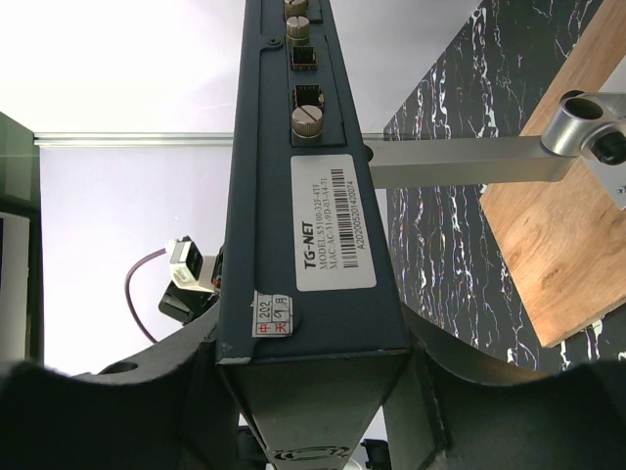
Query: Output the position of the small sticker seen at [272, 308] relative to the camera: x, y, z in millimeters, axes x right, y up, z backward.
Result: [-10, -16, -90]
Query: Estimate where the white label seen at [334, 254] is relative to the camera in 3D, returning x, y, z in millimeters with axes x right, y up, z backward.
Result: [4, -4, -101]
